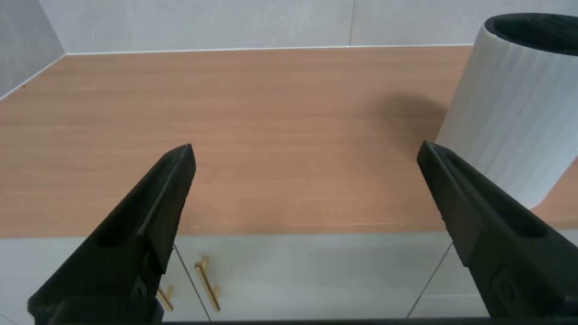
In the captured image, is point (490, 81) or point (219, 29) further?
point (219, 29)

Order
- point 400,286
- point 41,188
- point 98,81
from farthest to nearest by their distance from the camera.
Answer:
point 98,81, point 400,286, point 41,188

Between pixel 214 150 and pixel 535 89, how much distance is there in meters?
0.417

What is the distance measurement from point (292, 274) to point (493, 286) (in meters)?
0.422

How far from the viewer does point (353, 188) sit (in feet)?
1.375

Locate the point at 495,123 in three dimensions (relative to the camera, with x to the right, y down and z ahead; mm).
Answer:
(236, -44, 335)

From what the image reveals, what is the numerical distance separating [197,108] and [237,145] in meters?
0.153

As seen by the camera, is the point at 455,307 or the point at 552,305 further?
the point at 455,307

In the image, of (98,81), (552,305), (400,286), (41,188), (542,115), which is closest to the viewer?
(552,305)

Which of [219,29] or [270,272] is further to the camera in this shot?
[219,29]

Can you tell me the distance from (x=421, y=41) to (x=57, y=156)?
89.4cm

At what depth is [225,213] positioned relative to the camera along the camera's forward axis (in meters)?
0.385

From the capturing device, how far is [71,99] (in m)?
0.616

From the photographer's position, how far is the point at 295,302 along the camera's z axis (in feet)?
1.855

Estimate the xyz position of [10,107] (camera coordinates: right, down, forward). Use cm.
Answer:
(-57.5, -11.4, 59.7)

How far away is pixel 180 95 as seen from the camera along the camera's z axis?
0.626 metres

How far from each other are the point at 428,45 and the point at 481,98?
58.2 centimetres

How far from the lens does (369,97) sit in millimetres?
619

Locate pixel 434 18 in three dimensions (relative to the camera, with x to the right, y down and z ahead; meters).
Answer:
(0.390, -0.384, 0.788)

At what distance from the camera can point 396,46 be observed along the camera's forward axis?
835 mm

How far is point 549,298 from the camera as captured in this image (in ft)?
0.210

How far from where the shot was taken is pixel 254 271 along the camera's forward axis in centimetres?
46.2

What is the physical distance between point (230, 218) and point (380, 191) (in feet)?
0.680
